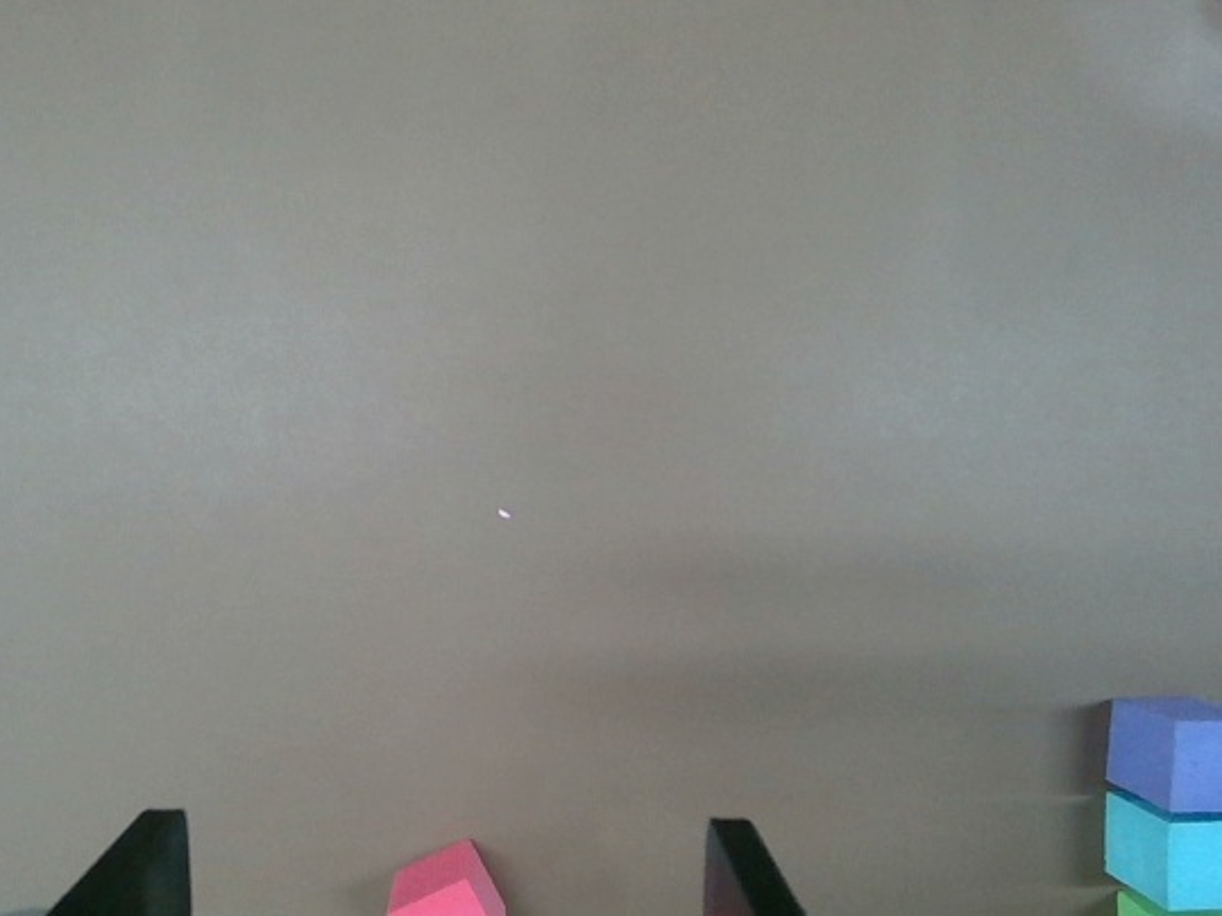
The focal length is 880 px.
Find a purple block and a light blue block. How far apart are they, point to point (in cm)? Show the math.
Purple block: at (1164, 758), depth ≈ 58.4 cm
Light blue block: at (1164, 855), depth ≈ 58.4 cm
Difference in the image plane ≈ 6.6 cm
Depth difference = 58.4 - 58.4 = 0.0 cm
Straight-line distance = √(difference in the image plane² + depth difference²) = √(6.6² + 0.0²) = 6.6 cm
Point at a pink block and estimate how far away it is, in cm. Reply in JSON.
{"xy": [447, 912], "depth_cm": 57.7}
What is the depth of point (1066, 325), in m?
0.611
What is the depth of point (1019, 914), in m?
0.645
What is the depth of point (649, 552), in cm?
61.9
